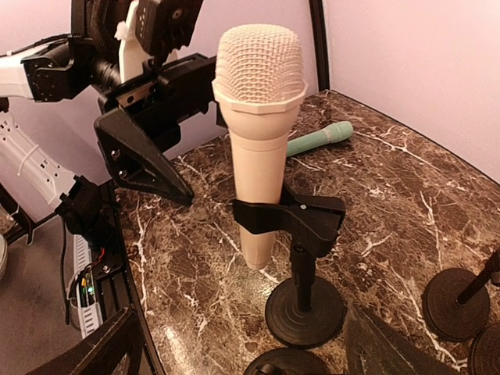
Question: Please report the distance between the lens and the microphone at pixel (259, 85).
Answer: 11.9 centimetres

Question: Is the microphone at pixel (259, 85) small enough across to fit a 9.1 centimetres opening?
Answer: Yes

